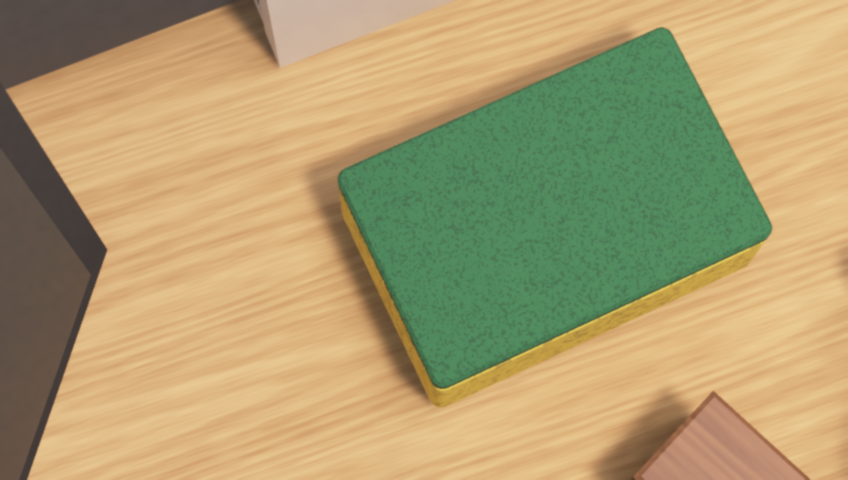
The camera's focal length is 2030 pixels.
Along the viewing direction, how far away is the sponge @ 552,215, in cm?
Somewhere near 56.0 centimeters.

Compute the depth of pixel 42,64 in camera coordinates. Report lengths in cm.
That's 58.8 centimeters.

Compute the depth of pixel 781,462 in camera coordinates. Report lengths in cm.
About 53.8 centimeters from the camera.

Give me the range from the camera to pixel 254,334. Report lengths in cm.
Looks like 59.3 centimeters.

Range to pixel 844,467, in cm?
I'd estimate 58.6 centimeters.

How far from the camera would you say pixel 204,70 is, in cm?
61.2 centimeters, roughly.

